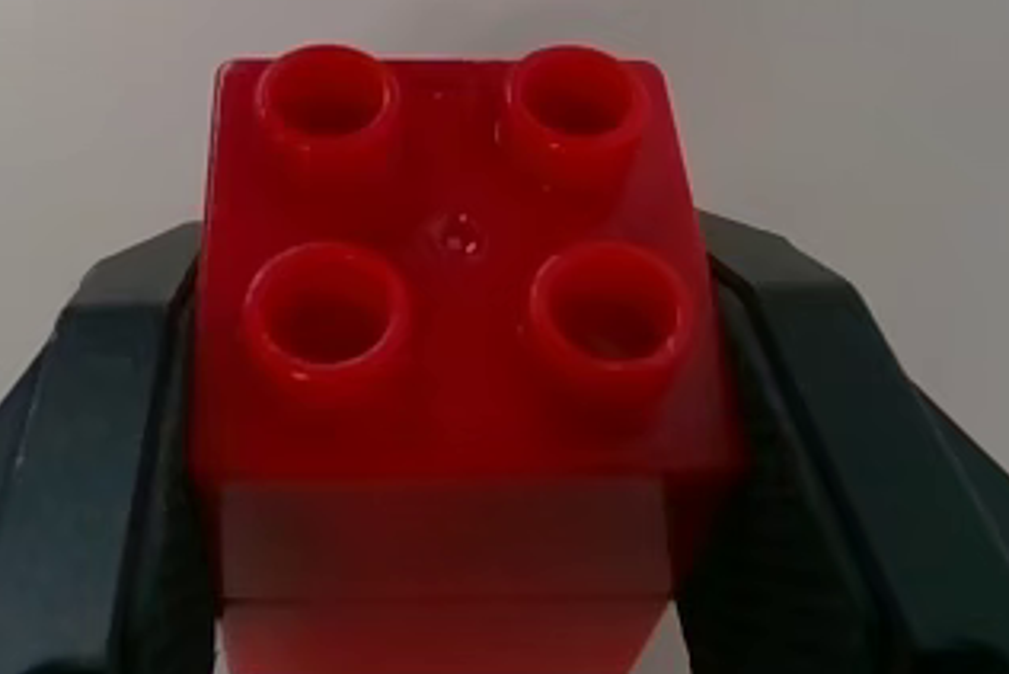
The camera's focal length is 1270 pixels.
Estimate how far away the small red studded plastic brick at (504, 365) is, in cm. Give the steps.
Physical span ~ 3.0 cm
Edges: (193, 365), (723, 365)
Apparent span = 723 - 193 = 530 px
Depth = focal length * physical span / apparent span = 1270 * 3.0 / 530 = 7.2 cm
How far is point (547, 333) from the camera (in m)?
0.068
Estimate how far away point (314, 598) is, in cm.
7.8
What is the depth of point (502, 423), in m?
0.069
